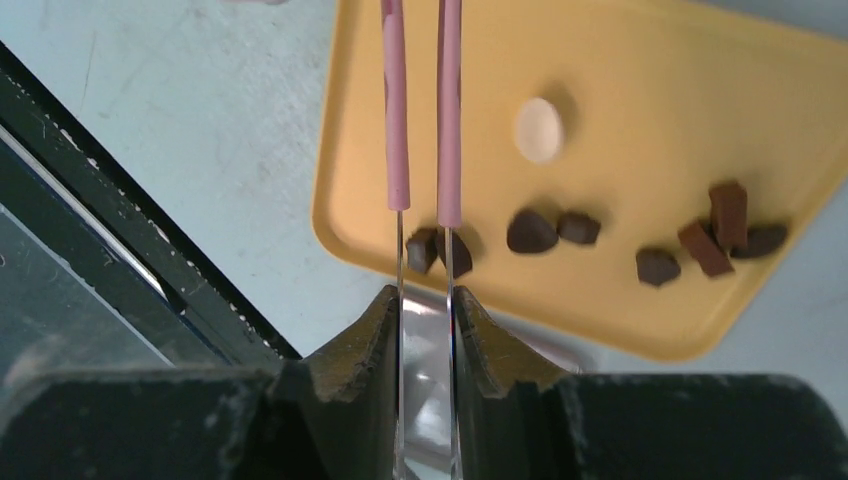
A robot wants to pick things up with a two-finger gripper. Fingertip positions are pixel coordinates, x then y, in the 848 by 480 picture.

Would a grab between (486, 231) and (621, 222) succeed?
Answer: Yes

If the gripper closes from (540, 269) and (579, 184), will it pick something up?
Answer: Yes

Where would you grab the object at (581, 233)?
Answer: [[544, 260], [557, 194]]

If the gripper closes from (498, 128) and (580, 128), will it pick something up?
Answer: Yes

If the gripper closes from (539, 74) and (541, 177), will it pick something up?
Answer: Yes

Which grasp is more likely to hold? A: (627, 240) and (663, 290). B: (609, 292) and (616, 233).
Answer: A

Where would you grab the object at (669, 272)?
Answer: [[654, 224], [656, 298]]

